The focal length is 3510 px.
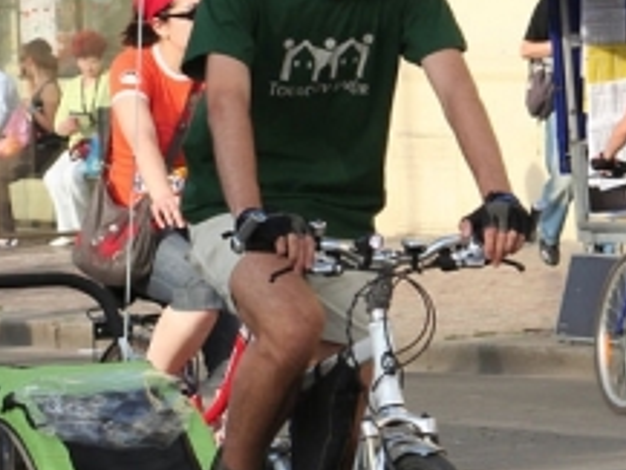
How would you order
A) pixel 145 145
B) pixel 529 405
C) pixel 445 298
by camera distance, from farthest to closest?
pixel 445 298 → pixel 529 405 → pixel 145 145

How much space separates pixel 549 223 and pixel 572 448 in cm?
885

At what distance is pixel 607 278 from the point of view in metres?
16.4

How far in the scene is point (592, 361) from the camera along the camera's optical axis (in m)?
16.7

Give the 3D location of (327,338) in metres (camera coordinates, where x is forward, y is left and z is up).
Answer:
(7.18, -0.03, -0.21)

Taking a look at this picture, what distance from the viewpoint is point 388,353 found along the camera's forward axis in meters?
6.78

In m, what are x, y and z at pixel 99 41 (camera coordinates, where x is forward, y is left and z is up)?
(25.97, 1.58, 1.43)

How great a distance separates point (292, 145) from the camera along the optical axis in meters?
7.13

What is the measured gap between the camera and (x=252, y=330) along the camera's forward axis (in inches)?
272

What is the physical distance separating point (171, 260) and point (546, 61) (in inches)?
389

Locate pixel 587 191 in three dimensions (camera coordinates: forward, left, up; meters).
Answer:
(17.65, -1.38, 0.22)

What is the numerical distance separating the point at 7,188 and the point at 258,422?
19.5m

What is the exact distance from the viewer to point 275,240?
6.56 m

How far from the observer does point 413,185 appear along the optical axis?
83.8 feet

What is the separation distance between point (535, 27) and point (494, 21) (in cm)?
419

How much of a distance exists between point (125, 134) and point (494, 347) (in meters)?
6.38

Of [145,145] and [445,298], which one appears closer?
[145,145]

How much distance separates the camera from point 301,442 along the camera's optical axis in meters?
7.15

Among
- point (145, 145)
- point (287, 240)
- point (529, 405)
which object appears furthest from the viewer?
point (529, 405)

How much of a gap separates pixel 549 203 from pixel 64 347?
3.04m

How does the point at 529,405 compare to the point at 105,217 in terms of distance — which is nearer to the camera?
the point at 105,217

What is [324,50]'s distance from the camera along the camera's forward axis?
7024mm

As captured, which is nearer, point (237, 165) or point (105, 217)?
point (237, 165)
